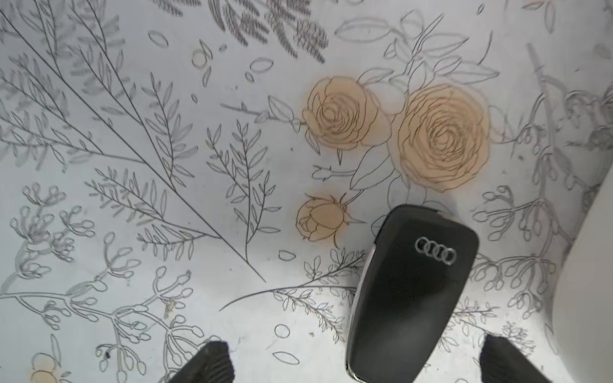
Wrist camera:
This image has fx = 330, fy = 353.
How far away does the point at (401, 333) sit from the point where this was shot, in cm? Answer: 11.8 cm, roughly.
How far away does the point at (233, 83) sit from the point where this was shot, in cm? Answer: 12.9 cm, roughly.
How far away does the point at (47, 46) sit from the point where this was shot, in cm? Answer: 13.6 cm, roughly.
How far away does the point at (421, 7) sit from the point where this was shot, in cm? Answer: 11.5 cm, roughly.
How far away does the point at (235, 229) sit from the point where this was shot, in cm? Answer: 13.9 cm, roughly.
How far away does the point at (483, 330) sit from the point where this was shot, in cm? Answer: 13.3 cm, roughly.
